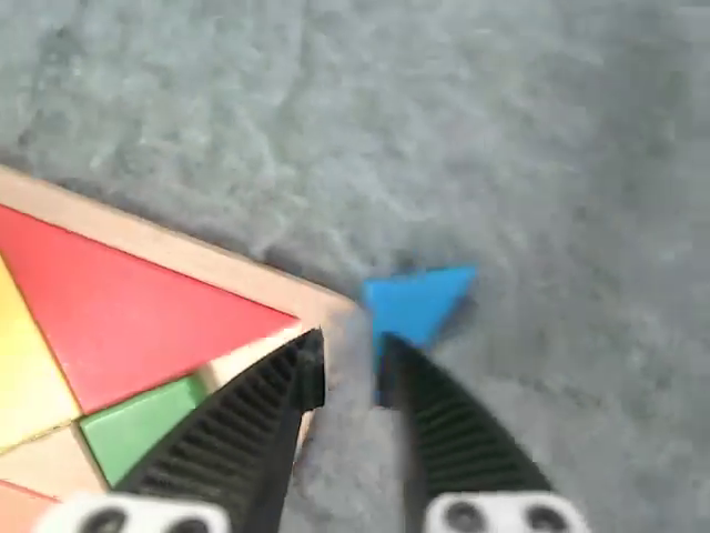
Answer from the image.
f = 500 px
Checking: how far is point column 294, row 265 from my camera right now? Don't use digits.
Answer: sixteen centimetres
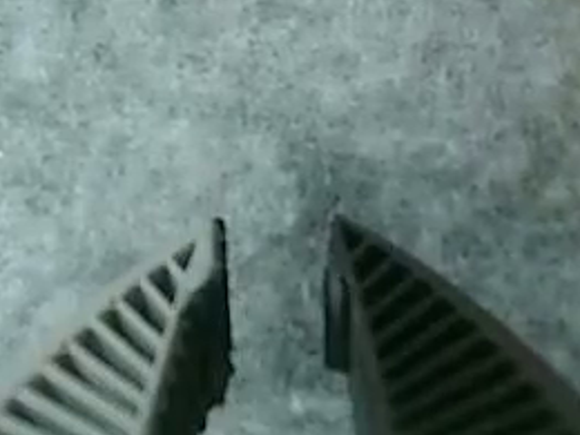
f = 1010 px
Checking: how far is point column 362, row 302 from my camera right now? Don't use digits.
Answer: thirteen centimetres
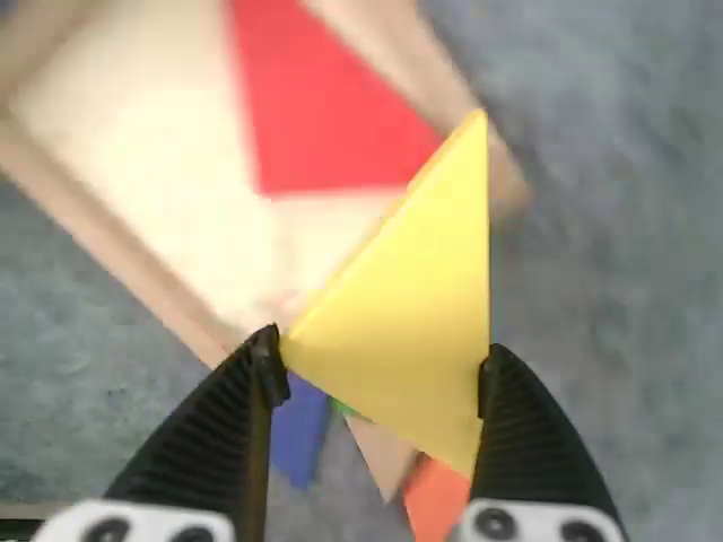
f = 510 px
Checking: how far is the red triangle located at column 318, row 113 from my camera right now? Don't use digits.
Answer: fourteen centimetres
